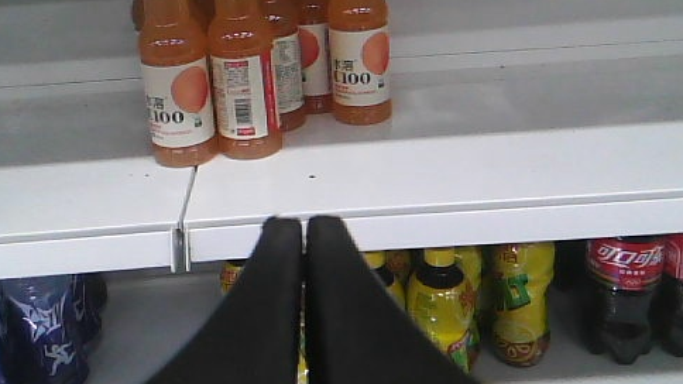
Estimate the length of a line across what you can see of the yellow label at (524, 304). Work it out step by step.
Physical size ≈ 5.5 cm
Edges: (496, 304), (546, 304)
Apparent size = 546 - 496 = 50 px
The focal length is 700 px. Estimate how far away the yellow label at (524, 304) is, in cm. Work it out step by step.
Distance = focal length × physical size / apparent size = 700 × 5.5 / 50 = 77.0 cm
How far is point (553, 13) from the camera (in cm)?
86.9
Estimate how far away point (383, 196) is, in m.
0.598
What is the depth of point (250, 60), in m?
0.647
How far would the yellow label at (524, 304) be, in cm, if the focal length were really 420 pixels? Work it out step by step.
Distance = focal length × physical size / apparent size = 420 × 5.5 / 50 = 46.2 cm
